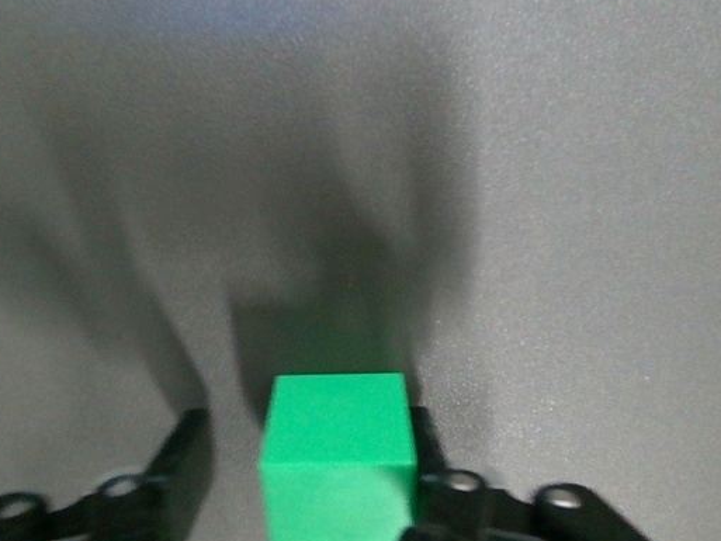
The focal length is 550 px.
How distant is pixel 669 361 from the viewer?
0.149 m

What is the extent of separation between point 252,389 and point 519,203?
0.280 ft

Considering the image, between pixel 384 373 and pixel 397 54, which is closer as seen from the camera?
pixel 397 54

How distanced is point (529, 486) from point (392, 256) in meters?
0.086

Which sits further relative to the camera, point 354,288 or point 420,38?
point 354,288

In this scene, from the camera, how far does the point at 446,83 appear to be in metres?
0.118

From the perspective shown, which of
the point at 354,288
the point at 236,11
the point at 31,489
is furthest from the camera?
the point at 31,489

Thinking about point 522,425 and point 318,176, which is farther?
point 522,425

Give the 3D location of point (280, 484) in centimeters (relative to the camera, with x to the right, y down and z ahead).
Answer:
(-1.7, 4.6, 11.9)

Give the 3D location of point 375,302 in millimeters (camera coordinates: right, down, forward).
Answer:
(4, 8, 140)

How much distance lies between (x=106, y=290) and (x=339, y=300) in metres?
0.059

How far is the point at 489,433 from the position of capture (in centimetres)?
15.7

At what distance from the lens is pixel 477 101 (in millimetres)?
120

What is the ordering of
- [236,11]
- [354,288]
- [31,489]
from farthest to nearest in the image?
[31,489] → [354,288] → [236,11]

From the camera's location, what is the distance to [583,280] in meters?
0.138

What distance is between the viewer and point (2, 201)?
0.126 meters

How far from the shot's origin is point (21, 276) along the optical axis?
5.28 inches

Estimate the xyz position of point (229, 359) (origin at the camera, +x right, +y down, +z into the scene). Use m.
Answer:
(-0.035, 0.024, 0.145)

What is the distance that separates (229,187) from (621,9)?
0.306 ft

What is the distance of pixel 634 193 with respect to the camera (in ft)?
0.425

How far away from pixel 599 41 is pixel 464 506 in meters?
0.100

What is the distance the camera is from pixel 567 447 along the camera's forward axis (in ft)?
0.525

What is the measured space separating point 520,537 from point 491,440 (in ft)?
0.172
